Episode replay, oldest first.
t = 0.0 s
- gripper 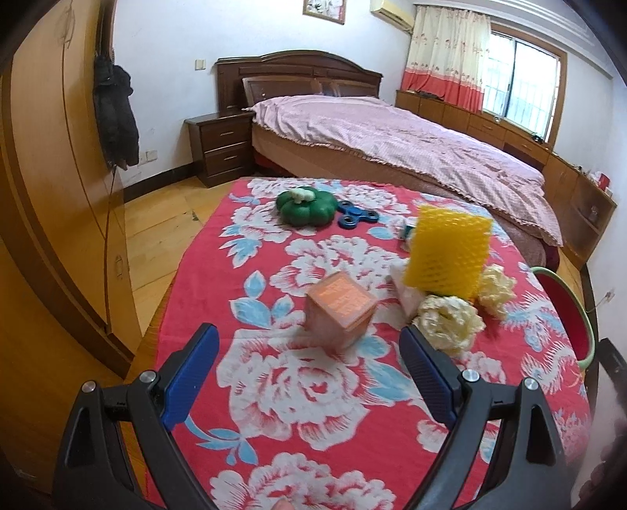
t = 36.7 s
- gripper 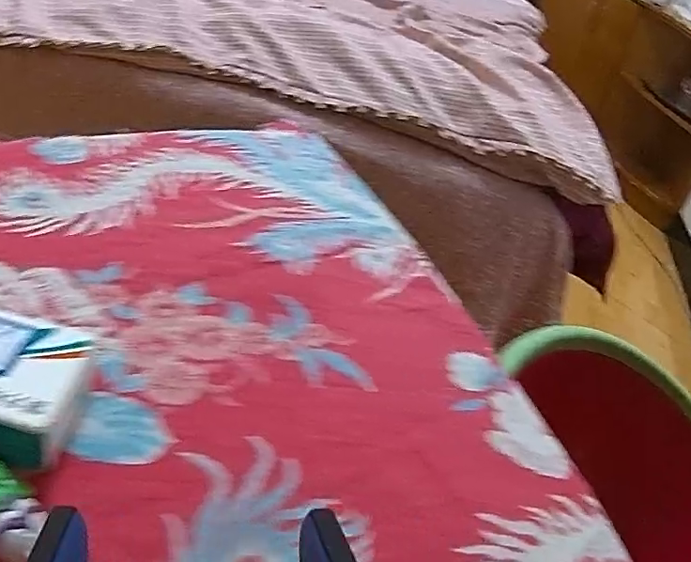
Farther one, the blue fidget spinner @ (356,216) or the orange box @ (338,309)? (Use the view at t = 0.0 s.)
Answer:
The blue fidget spinner, it's more distant.
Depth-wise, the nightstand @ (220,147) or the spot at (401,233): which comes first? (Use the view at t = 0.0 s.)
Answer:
The spot at (401,233) sits closer.
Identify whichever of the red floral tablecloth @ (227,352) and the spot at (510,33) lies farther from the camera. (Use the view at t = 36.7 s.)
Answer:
The farther one is the spot at (510,33).
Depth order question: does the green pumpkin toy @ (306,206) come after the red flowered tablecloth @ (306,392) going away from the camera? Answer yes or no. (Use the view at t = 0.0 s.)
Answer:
Yes
